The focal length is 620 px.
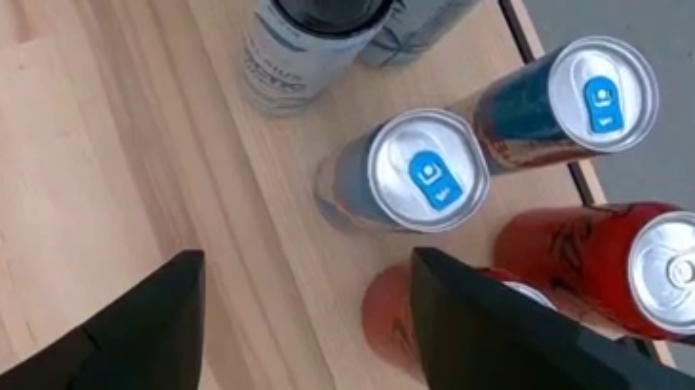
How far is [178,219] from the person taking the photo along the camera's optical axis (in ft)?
1.349

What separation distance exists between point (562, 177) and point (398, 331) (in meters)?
0.180

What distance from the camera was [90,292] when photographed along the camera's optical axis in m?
0.394

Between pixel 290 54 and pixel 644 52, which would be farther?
pixel 644 52

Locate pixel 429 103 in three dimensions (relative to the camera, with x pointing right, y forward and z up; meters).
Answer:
(0.052, 0.413, 0.060)

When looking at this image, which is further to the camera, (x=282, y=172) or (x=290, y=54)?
(x=282, y=172)

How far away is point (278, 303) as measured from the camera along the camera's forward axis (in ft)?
1.391

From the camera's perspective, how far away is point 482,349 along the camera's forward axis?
84 mm

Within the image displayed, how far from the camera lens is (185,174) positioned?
0.414m

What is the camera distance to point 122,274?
40.0 centimetres

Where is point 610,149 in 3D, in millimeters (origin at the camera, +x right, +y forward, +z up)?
(114, 290, 21)

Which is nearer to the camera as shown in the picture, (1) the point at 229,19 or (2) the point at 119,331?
(2) the point at 119,331

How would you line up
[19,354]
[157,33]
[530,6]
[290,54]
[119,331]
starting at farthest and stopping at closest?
1. [530,6]
2. [157,33]
3. [19,354]
4. [290,54]
5. [119,331]

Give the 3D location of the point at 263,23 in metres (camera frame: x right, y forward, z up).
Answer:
(-0.036, 0.258, 0.073)

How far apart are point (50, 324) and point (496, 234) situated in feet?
0.971

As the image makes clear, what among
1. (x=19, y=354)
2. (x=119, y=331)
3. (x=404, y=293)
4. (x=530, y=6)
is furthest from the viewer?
(x=530, y=6)

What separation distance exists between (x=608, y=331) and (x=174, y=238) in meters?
0.261

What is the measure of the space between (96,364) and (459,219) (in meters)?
0.221

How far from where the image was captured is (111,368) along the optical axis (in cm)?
6.1

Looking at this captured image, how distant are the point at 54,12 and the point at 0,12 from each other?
3.6cm

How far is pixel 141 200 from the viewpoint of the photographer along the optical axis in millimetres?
406

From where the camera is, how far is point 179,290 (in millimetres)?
83

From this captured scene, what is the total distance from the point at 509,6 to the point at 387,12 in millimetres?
240
